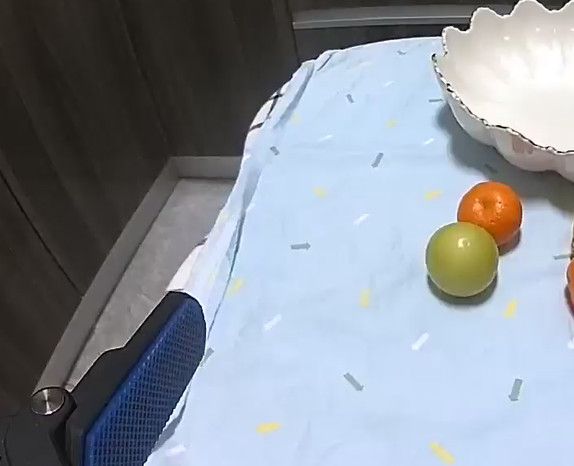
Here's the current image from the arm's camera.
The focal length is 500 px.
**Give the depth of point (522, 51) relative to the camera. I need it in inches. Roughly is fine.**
around 18 in

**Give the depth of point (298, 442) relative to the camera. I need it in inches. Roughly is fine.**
around 11 in

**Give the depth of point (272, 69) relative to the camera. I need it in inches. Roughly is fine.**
around 38 in

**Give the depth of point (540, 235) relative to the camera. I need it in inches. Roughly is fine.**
around 13 in

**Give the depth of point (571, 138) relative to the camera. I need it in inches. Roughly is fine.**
around 15 in

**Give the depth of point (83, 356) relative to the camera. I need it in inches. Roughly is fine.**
around 37 in

